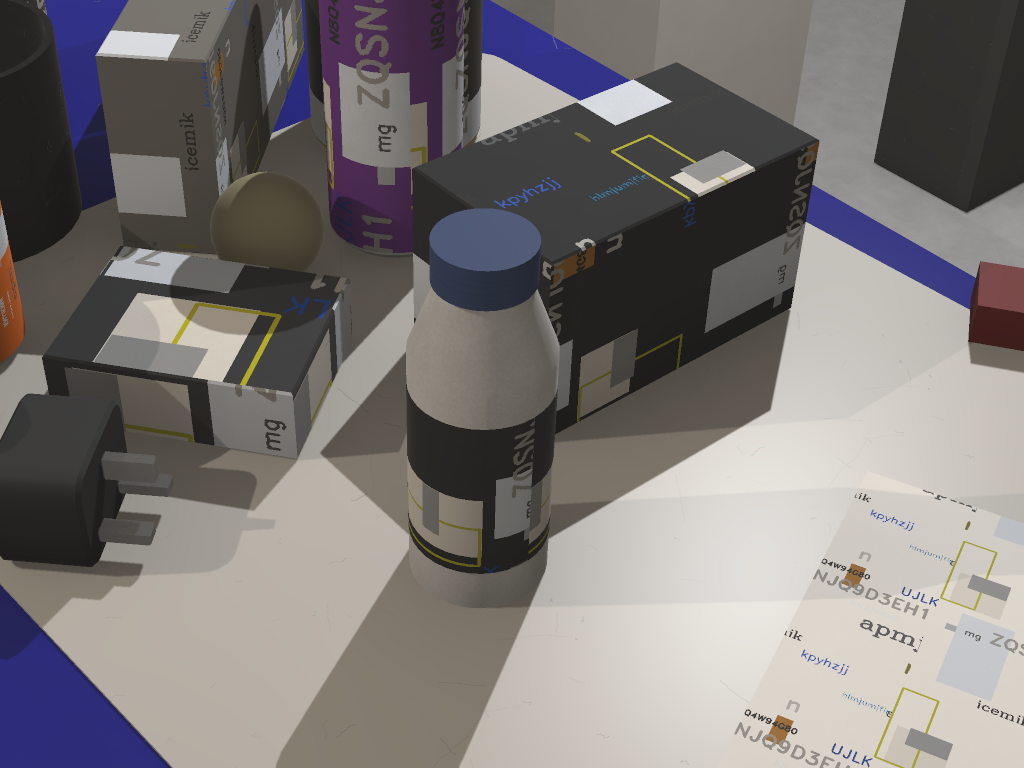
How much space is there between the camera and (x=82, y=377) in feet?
1.763

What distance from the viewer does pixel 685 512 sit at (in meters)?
0.527

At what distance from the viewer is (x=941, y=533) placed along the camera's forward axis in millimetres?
523

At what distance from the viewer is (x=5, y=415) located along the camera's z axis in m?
0.555

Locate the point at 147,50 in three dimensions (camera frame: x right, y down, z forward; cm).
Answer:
(-13.2, -12.1, 58.4)

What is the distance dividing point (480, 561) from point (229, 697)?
8.2cm

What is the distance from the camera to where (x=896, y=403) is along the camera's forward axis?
0.574 metres

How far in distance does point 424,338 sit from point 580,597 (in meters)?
0.105

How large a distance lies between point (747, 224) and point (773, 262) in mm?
30

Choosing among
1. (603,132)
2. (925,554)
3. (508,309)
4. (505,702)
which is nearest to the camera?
(508,309)

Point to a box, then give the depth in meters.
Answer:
(639, 224), 0.524 meters

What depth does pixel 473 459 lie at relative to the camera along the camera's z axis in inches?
17.86

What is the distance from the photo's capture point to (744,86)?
186.7 cm

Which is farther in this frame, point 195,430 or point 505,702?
point 195,430

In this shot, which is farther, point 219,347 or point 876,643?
point 219,347

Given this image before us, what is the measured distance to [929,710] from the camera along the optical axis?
466mm

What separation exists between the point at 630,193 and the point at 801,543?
0.420ft

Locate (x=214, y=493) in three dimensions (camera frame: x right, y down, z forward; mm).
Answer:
(-97, 36, 528)
